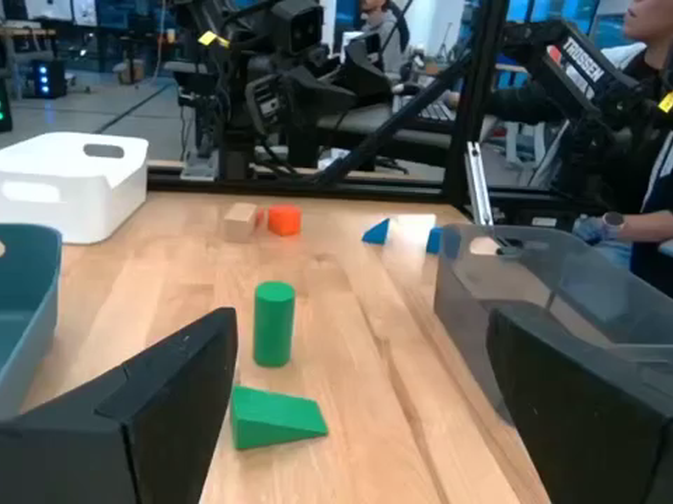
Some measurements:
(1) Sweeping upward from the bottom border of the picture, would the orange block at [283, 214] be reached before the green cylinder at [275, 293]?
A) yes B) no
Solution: B) no
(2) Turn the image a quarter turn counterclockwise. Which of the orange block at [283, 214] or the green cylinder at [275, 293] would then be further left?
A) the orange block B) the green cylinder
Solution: A) the orange block
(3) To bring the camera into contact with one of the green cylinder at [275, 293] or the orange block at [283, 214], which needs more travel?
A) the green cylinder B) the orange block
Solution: B) the orange block
